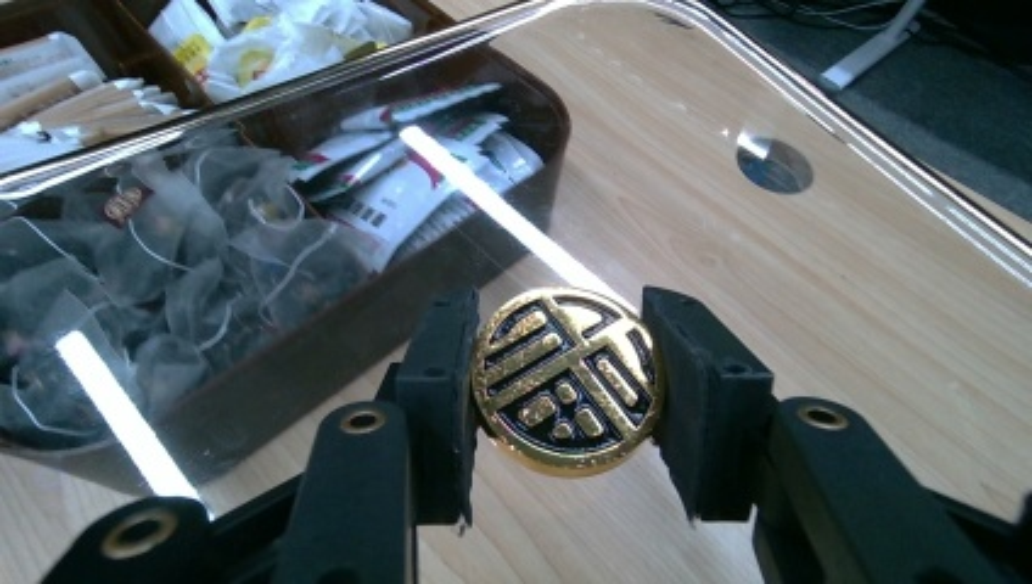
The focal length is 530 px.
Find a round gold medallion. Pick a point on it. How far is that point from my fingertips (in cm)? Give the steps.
Where the fingertips would meet: at (556, 322), depth ≈ 11.2 cm
Round gold medallion: at (563, 371), depth ≈ 8.7 cm
Ahead = object depth − fingertip depth = 8.7 − 11.2 = -2.5 cm
Right of the fingertips ≈ -0.1 cm
Down from the fingertips ≈ 0.7 cm
Total distance = √(ahead² + right² + down²) = √((-2.5)² + (-0.1)² + 0.7²) = 2.6 cm
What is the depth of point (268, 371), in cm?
18.6
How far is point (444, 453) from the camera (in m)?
0.07
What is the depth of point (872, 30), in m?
1.58
